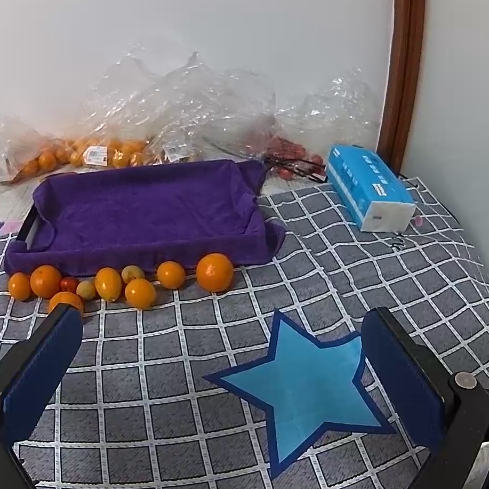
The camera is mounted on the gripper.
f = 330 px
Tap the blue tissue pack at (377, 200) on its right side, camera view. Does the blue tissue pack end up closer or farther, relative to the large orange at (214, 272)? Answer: Closer.
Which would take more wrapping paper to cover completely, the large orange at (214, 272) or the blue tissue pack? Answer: The blue tissue pack.
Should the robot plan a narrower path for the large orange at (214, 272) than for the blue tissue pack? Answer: Yes.
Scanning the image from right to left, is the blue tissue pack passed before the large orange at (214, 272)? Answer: Yes.
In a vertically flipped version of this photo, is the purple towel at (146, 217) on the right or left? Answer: Left.
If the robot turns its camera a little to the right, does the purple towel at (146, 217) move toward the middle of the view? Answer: No.
